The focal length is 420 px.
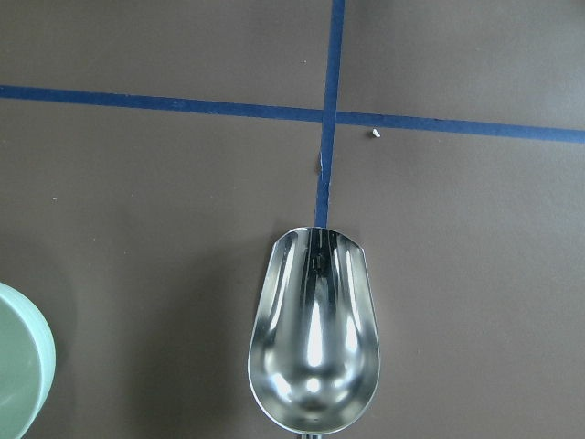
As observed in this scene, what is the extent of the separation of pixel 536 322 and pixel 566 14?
0.254 m

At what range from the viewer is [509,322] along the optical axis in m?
0.351

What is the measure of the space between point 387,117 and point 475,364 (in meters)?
0.217

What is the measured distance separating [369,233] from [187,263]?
0.492ft

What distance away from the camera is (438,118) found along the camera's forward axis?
342mm

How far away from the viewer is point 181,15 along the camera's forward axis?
1.094ft

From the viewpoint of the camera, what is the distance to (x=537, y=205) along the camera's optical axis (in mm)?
347

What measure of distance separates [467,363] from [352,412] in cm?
10.9

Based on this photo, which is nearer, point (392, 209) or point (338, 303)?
point (338, 303)

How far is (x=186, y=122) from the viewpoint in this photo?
33.7 centimetres

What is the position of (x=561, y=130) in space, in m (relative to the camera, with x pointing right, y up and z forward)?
(0.219, 0.072, 0.345)

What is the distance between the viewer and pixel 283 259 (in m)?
0.329

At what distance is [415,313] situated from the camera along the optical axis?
1.145 feet

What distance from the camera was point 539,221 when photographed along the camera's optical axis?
0.348 meters

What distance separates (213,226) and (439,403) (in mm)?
239

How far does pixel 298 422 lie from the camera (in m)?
0.319

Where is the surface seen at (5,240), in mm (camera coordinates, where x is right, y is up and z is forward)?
(-231, -18, 339)

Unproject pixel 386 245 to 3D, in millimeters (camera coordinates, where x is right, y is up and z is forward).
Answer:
(76, -22, 346)

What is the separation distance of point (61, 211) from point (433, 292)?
0.309 m

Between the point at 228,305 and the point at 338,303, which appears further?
the point at 228,305
